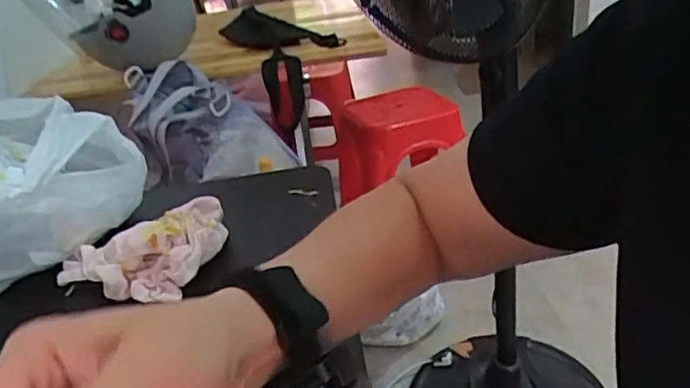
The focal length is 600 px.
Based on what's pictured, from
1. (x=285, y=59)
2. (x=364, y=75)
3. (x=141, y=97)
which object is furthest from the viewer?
(x=364, y=75)

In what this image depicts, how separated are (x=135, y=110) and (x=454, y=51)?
0.579m

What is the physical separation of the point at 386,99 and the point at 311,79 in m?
0.576

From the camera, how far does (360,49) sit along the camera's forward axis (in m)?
1.319

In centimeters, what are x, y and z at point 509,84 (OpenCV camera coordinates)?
(27.7, -18.4, 100.0)

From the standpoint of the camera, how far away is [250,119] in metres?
0.987

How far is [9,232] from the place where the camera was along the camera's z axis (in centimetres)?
54.9

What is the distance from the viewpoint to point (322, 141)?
2693 millimetres

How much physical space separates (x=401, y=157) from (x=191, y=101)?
814 mm

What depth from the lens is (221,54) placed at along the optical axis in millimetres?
1422

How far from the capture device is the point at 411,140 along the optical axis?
1704mm

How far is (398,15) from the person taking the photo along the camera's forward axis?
0.954 m

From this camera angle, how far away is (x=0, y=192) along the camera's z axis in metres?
0.529

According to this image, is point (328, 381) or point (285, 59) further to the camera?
point (285, 59)

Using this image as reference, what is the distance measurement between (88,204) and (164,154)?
1.274 feet

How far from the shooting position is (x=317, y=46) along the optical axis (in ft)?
4.418

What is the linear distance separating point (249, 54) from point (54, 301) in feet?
2.740

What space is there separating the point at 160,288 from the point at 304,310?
1.063ft

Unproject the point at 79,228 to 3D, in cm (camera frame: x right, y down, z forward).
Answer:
(-27.3, 3.5, 61.2)

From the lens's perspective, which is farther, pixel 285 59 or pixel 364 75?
pixel 364 75

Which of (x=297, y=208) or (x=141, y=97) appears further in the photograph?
(x=141, y=97)

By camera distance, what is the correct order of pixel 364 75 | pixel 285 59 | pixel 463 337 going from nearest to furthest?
pixel 285 59 < pixel 463 337 < pixel 364 75

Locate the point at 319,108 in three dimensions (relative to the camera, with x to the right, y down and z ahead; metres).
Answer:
(-0.105, -0.354, 2.469)
